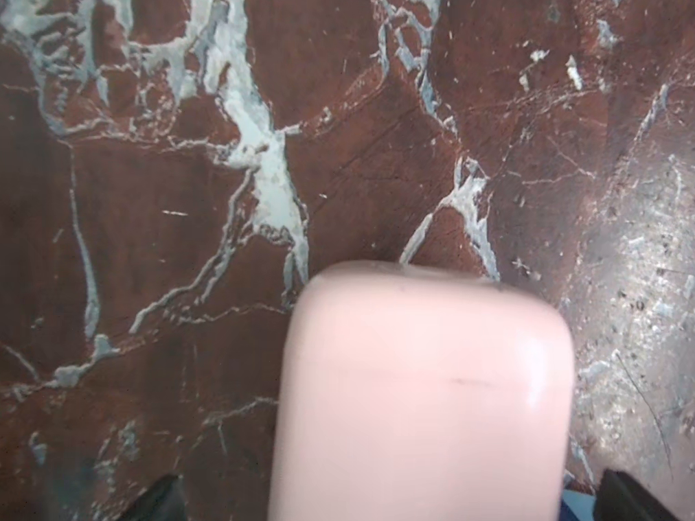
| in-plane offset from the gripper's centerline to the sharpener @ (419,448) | Right 0.2 inches, then up 0.9 inches |
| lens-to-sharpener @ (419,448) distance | 3.1 inches |
